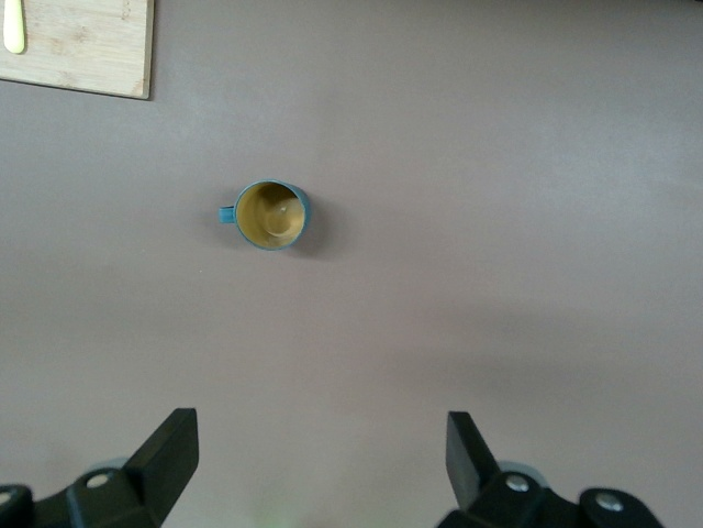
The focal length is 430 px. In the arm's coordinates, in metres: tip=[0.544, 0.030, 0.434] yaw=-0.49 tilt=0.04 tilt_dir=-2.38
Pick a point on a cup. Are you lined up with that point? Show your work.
Cup: pixel (269, 216)
Spot straight below the gripper: (347, 261)
Offset right in the picture: about -0.105 m
Offset up in the picture: about 0.064 m
Picture right, in the arm's axes = (cos(yaw), sin(yaw)) = (cos(-0.49), sin(-0.49)) = (0.882, -0.471)
Picture up, in the arm's axes = (-sin(yaw), cos(yaw)) = (0.471, 0.882)
Move = offset right * picture right + offset up * picture up = -0.105 * (0.882, -0.471) + 0.064 * (0.471, 0.882) = (-0.062, 0.106) m
New position = tip + move = (0.544, 0.030) + (-0.062, 0.106) = (0.482, 0.136) m
Distance to move = sqrt((-0.062)^2 + 0.106^2) = 0.123 m
Lined up (within 0.02 m)? 0.123 >= 0.02, so no
